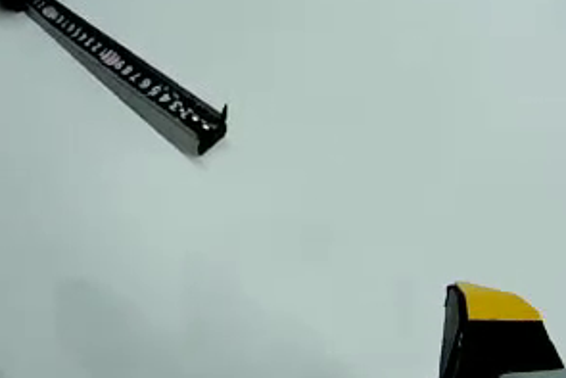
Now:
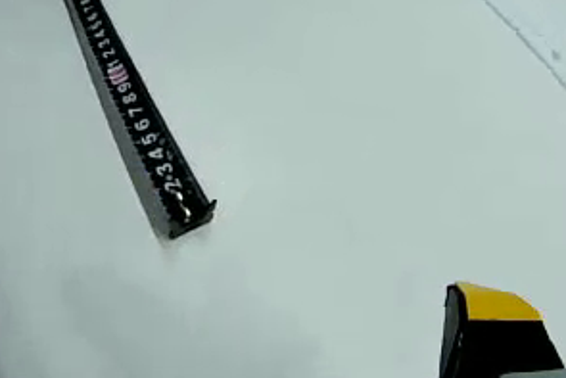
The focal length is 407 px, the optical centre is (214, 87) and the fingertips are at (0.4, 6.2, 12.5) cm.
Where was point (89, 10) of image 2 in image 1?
[66, 24]
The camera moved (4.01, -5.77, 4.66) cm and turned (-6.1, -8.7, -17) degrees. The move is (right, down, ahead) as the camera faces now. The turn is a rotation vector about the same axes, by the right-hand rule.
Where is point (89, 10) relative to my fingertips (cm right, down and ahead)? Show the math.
Match in image 1: (66, 24)
Lens distortion: small
Corrected for the turn = (66, 24) rotated by (6.1, 8.7, 17) degrees = (159, -49)
Parallax in x = 159 − 89 = 70 px
Pixels from centre = 159 − 214 = -55 px
Depth = (focal length × move right − pixels from centre × move ahead) / parallax = (407 × 4.01 − (-55) × 4.66) / 70 = (1632.07 − (-256.3)) / 70 = 1888.37 / 70 = 27.0 cm
Right of the camera ≈ -8.7 cm
Down from the camera ≈ -5.4 cm
Offset = (right, down, depth) − fingertips = (-8.7, -5.4, 27.0) − (0.4, 6.2, 12.5) = (-9.1, -11.6, 14.5) cm
Between the fingers? no
